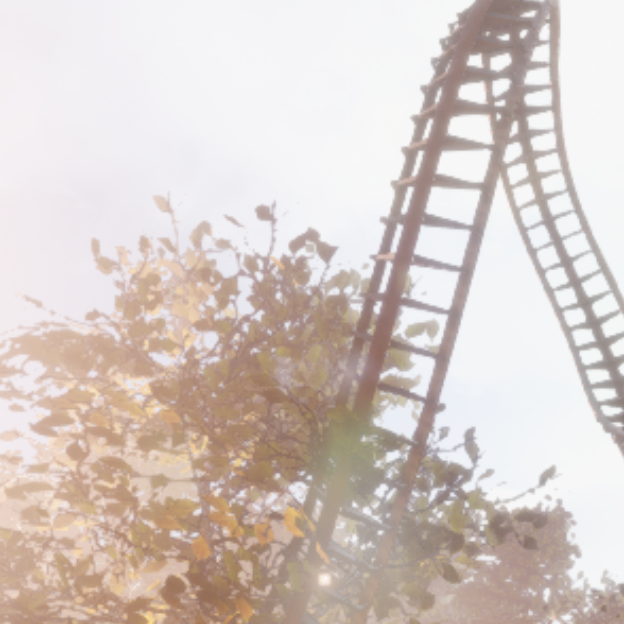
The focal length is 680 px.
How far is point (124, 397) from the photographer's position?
14.2 m

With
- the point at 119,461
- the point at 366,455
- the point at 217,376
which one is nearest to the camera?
the point at 366,455

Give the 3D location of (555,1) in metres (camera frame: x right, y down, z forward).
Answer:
(6.16, -7.81, 16.81)

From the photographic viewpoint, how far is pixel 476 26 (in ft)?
49.0

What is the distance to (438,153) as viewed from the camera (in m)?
14.0

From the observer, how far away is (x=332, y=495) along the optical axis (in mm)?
13711

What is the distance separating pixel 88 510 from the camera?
13.5 meters

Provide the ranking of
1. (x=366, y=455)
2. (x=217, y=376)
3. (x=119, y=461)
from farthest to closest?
(x=217, y=376), (x=119, y=461), (x=366, y=455)

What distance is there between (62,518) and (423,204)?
10.8 meters

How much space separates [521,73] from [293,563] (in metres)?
11.5

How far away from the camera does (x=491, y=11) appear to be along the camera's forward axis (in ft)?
52.8

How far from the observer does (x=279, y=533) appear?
230 feet

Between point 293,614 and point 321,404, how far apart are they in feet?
16.2

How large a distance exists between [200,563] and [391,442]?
4.56 m

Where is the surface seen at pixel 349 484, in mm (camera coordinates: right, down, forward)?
(835, 3663, 14289)

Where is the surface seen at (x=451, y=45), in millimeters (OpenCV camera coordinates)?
(3480, -6550, 16611)

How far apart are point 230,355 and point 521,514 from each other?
394 inches

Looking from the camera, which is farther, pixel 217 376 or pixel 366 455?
pixel 217 376

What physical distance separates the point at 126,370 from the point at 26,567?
357 inches

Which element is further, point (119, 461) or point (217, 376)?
point (217, 376)

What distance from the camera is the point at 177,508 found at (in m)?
12.9

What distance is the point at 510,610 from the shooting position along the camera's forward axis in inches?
2577
